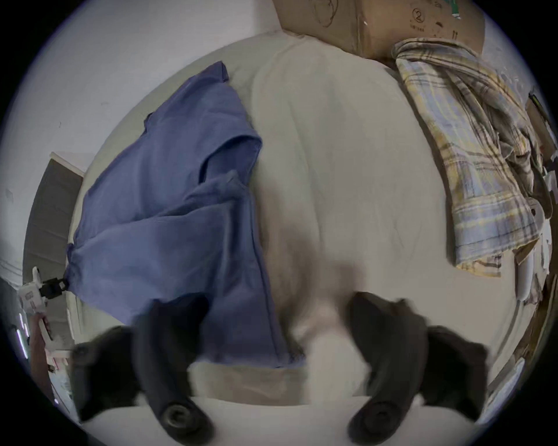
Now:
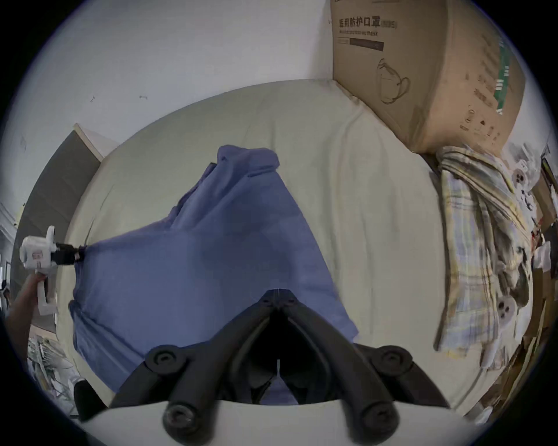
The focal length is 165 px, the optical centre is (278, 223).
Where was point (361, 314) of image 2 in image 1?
[297, 204]
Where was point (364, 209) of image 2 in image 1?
[292, 99]
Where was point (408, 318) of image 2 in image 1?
[386, 207]
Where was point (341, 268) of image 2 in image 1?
[262, 154]
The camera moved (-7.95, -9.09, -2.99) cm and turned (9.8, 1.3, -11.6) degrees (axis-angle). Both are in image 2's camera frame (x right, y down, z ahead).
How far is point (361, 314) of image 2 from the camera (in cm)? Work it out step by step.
In image 1: (297, 204)
Lens distortion: too large to triangulate
Depth by eye ≈ 14.9 cm
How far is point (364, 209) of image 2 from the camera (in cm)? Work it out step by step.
In image 1: (292, 99)
Lens distortion: too large to triangulate
Depth by eye ≈ 20.8 cm
